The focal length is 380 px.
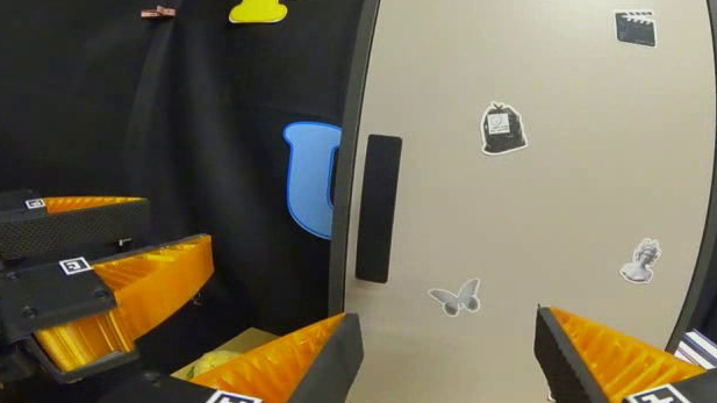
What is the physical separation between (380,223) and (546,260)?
16.1 centimetres

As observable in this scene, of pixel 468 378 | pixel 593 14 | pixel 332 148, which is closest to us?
pixel 593 14

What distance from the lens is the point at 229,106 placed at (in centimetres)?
99.5

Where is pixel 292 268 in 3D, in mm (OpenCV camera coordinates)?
(-178, 201, 958)

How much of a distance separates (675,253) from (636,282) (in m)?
0.053

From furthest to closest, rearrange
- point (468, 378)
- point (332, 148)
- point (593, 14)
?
point (332, 148), point (468, 378), point (593, 14)

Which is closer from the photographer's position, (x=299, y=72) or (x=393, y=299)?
(x=393, y=299)

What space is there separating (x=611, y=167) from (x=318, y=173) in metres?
0.715

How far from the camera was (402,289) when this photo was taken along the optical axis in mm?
357

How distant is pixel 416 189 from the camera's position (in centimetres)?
33.8

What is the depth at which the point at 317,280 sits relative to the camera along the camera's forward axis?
94.4 cm

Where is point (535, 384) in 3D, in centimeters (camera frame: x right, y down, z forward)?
(17.7, 24.1, 33.5)

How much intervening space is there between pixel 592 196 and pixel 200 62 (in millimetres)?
1096

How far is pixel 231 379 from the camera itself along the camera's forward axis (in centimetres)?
9.6

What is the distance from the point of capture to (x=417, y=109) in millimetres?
328

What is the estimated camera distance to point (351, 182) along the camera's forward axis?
1.168 ft

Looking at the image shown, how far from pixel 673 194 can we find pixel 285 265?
0.876 metres

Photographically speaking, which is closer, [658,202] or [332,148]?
[658,202]

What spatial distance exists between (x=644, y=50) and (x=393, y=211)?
0.306 m

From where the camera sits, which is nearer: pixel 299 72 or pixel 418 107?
pixel 418 107

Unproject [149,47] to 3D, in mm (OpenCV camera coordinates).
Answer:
(-733, -527, 1003)

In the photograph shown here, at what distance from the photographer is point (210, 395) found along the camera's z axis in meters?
0.079

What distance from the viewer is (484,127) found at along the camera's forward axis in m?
0.311
